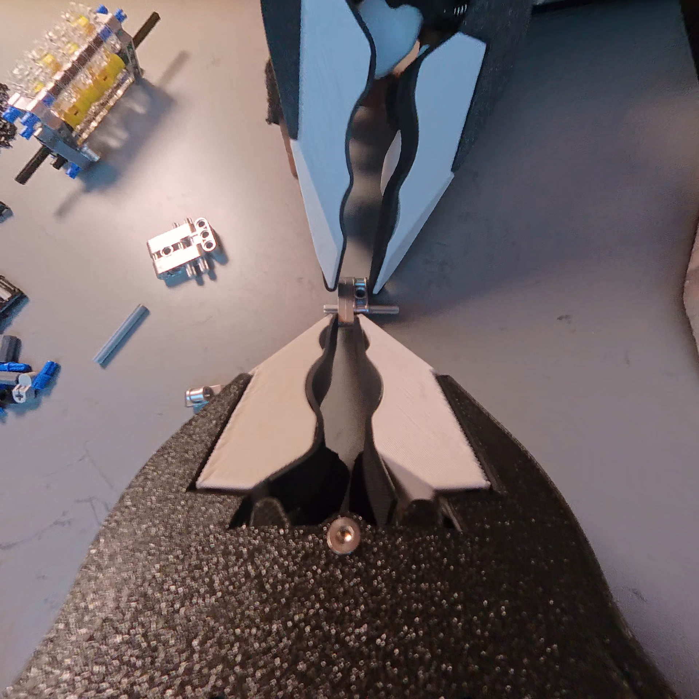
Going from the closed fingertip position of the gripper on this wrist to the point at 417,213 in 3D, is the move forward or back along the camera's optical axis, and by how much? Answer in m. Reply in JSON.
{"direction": "back", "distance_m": 0.019}

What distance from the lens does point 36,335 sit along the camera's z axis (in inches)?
6.80

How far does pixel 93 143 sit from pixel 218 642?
296 millimetres

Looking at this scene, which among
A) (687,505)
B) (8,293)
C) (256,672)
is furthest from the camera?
(8,293)

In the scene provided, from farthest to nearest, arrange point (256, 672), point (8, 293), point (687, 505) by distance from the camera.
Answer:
point (8, 293), point (687, 505), point (256, 672)

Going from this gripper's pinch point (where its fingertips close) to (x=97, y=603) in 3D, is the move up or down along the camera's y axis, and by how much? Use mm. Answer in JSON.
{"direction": "down", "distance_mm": 55}

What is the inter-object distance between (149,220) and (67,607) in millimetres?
194

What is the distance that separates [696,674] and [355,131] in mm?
309

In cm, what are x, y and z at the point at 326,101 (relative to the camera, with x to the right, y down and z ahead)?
(-0.9, -9.2, 10.8)

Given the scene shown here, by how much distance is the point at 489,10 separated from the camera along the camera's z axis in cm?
10.4

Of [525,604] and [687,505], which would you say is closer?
[525,604]

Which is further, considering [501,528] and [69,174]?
[69,174]

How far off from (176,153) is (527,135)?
227 mm

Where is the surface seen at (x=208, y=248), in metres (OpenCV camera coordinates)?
(-0.084, -0.060, 0.174)

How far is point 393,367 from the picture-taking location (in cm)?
10.0

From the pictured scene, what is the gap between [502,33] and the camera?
107 millimetres

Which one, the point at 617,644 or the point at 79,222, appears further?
the point at 79,222

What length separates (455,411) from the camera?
0.273 feet

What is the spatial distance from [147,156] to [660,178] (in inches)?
12.49

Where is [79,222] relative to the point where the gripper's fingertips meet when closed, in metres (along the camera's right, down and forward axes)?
(-0.175, -0.068, 0.038)

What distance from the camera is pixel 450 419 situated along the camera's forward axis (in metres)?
0.080

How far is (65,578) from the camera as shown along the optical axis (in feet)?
0.459

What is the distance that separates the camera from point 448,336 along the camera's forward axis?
15.5cm

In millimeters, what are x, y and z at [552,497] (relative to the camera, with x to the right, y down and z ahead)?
(43, 31, 62)

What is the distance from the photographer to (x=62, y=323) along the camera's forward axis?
0.569 feet

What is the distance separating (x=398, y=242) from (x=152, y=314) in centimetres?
14.5

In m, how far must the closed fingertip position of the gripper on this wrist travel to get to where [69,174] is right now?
0.207
